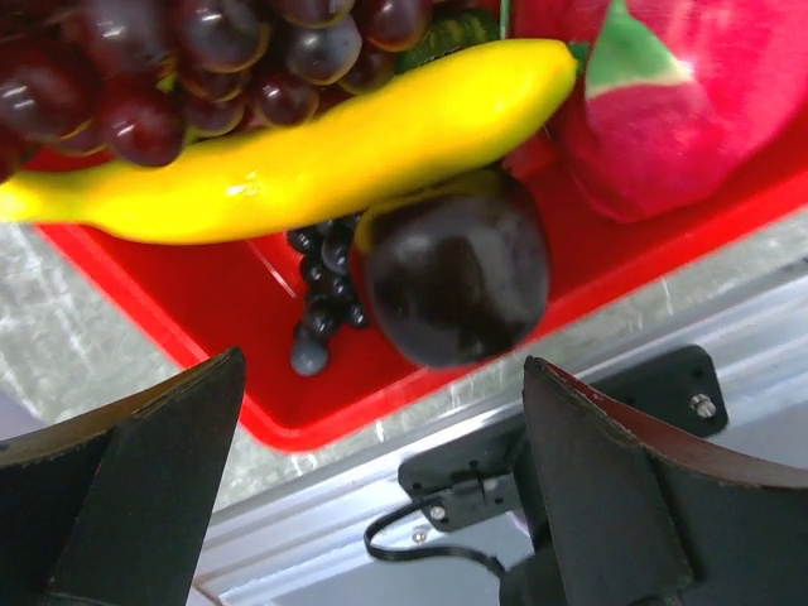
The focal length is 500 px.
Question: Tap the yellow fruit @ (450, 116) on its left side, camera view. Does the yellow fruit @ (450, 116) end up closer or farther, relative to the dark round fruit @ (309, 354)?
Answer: farther

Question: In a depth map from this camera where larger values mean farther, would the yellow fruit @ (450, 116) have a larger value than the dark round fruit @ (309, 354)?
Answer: no

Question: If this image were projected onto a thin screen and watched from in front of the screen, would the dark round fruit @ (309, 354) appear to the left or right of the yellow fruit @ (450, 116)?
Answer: left

